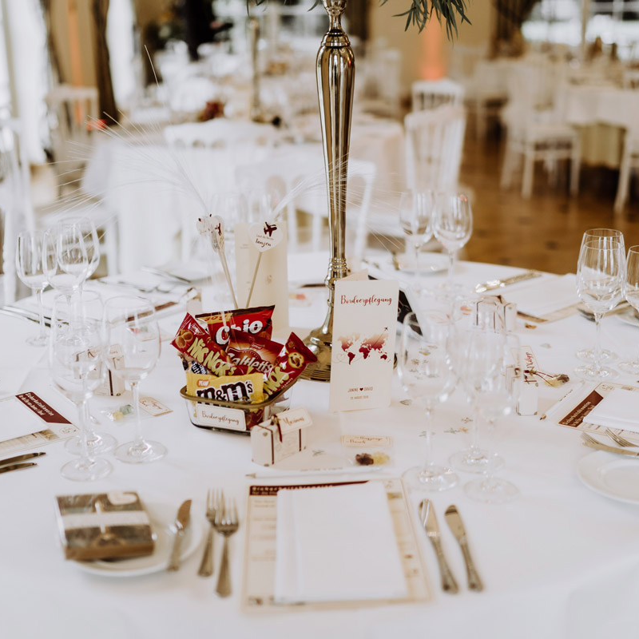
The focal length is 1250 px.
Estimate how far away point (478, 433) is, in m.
1.586
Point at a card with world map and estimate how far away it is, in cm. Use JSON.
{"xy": [363, 343], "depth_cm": 165.5}
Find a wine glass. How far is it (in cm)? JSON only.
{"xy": [77, 378], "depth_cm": 148.5}
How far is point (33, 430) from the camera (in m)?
1.619
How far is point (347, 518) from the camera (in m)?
1.408
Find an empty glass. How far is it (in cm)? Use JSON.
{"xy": [426, 388], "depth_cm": 144.4}
